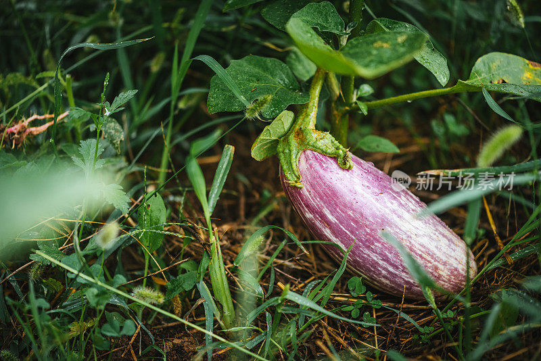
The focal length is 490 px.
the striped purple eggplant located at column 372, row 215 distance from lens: 37.5 cm
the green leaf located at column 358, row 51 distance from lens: 31.2 cm
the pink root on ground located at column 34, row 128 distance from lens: 42.6 cm
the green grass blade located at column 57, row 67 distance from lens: 37.1 cm
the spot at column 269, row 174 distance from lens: 56.0 cm
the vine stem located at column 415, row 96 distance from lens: 39.6 cm
